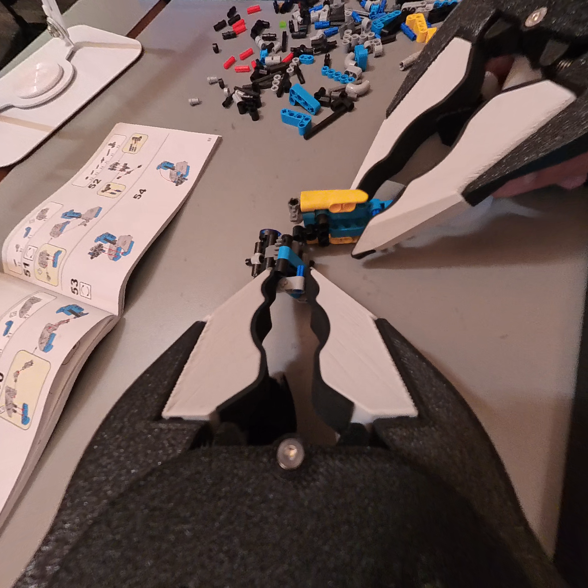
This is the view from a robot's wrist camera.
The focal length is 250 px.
Tell me how far into the scene the open instruction booklet at (x=127, y=206) sits, measured from the camera.
Options: 38.0 centimeters | 21.1 centimeters | 11.7 centimeters | 6.5 centimeters
21.1 centimeters
Depth difference? the spot at (x=33, y=100) vs. the spot at (x=340, y=301).
Options: 37.7 centimeters | 77.9 centimeters | 18.3 centimeters | 160.7 centimeters
18.3 centimeters
Pick the nearer of the spot at (x=436, y=408) and the grey table at (x=445, y=334).
Options: the spot at (x=436, y=408) | the grey table at (x=445, y=334)
the spot at (x=436, y=408)
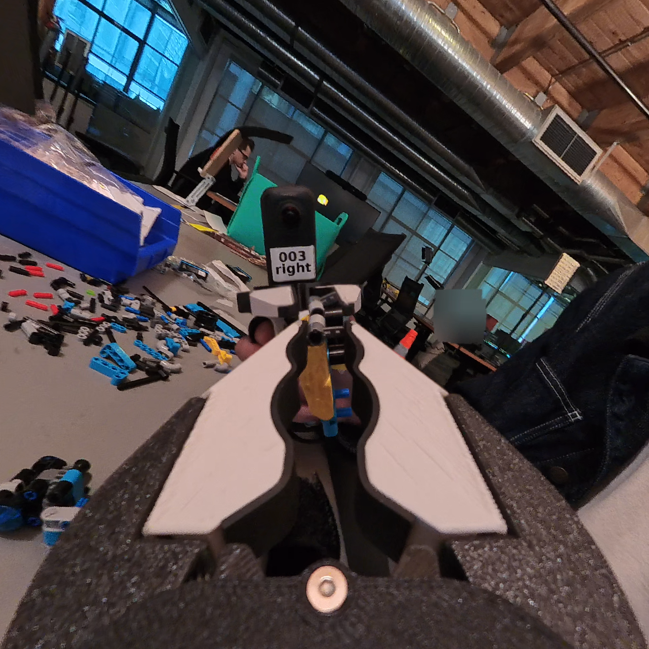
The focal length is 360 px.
Tell me how far into the scene the blue bin at (x=22, y=191) sits, measured from the camera.
Options: 19.5 centimeters | 42.6 centimeters | 8.9 centimeters
42.6 centimeters
Depth difference? the spot at (x=35, y=298) vs. the grey table at (x=22, y=416).
Options: 34.2 centimeters | 21.1 centimeters | 8.1 centimeters | 13.0 centimeters
13.0 centimeters
Pick the nearer of the spot at (x=98, y=436) and the spot at (x=83, y=512).
Options: the spot at (x=98, y=436) | the spot at (x=83, y=512)
the spot at (x=83, y=512)
